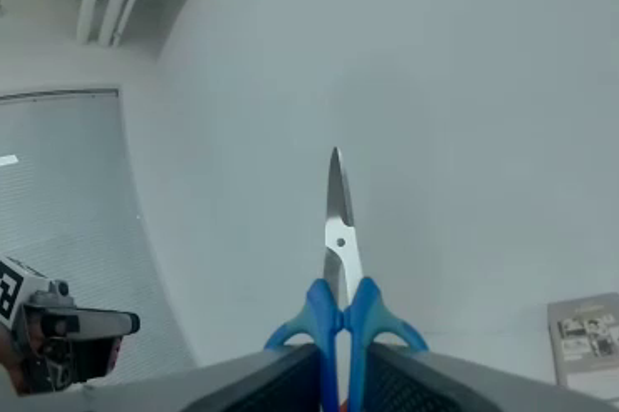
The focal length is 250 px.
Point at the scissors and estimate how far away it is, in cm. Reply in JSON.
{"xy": [364, 316], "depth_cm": 11.0}
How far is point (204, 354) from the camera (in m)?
1.249
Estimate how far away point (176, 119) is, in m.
1.265
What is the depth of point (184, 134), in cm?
122.5
